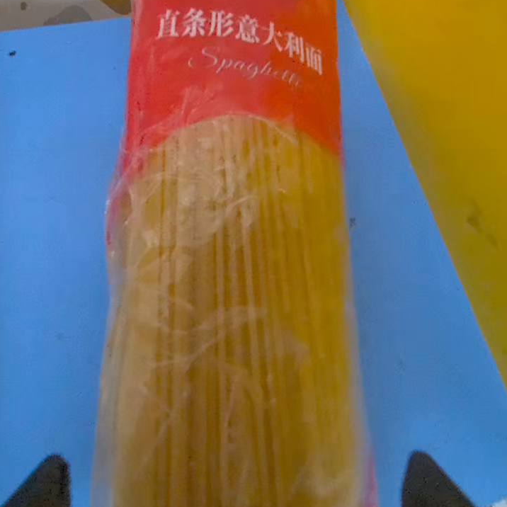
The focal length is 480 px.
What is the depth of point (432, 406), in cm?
15.4
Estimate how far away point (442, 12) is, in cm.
15.8
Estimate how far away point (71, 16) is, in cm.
34.7
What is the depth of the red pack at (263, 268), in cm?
14.1
